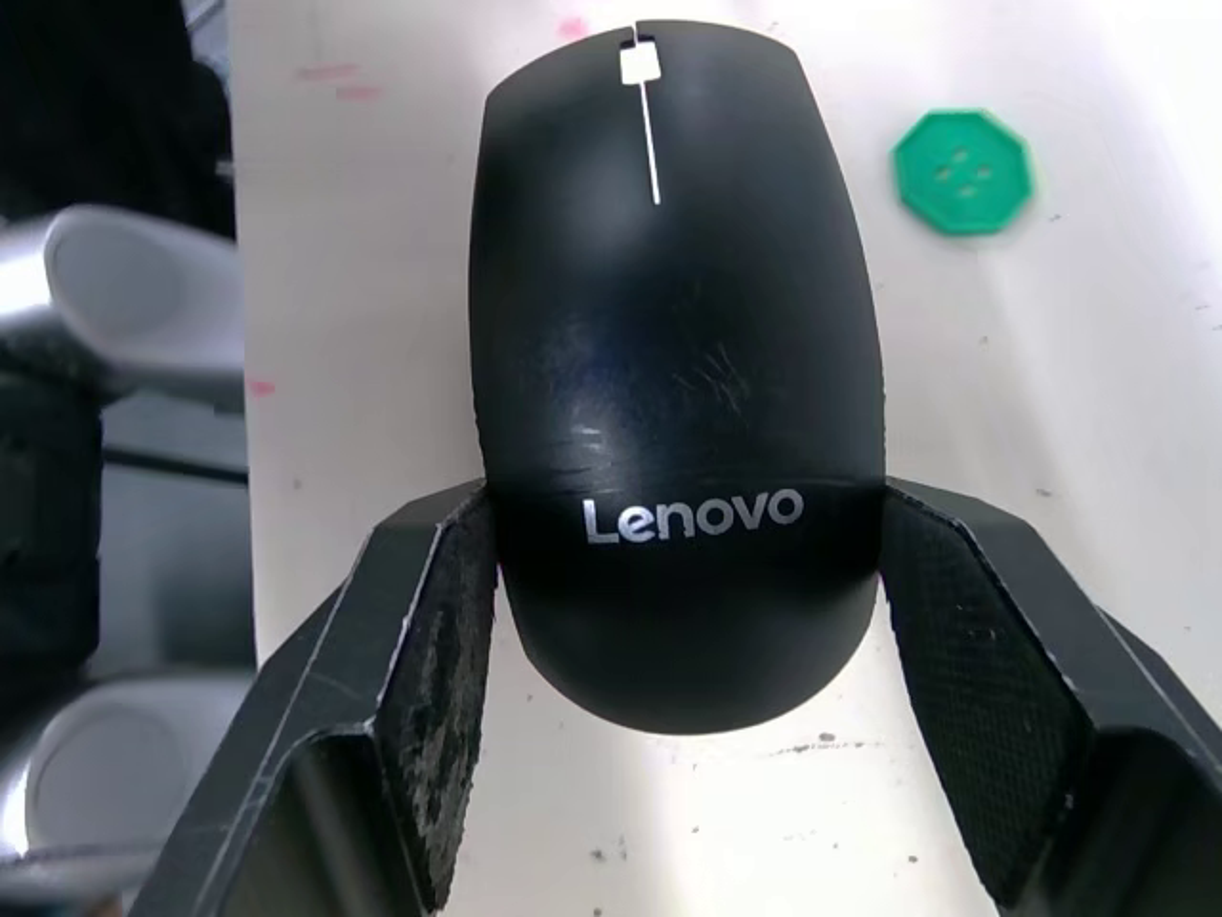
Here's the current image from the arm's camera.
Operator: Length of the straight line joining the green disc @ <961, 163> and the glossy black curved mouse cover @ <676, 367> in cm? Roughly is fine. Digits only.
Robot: 21
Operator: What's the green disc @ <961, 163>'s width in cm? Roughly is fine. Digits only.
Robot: 4
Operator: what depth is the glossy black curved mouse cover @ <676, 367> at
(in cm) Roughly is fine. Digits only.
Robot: 9
